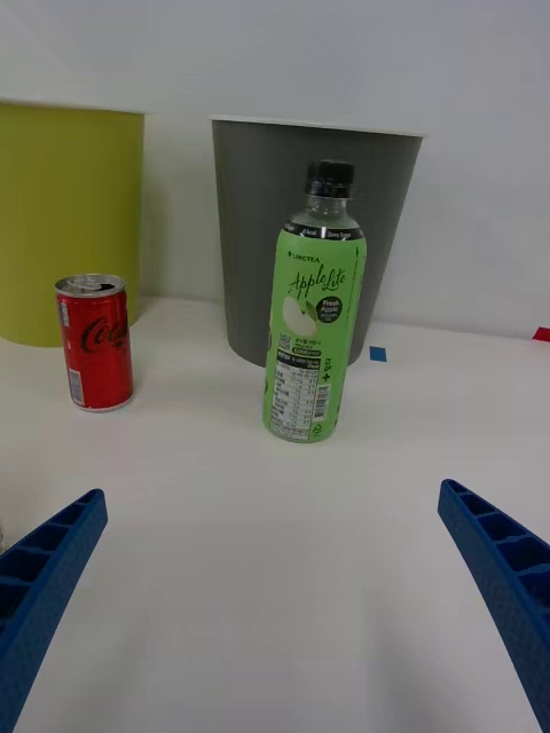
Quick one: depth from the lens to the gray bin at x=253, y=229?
Roughly 402 mm.
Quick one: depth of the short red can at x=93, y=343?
Roughly 345 mm.
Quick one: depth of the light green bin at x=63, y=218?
Roughly 416 mm.
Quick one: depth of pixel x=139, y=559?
Roughly 256 mm.
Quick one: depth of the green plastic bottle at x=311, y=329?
Roughly 314 mm.
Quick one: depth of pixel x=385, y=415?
Roughly 410 mm.
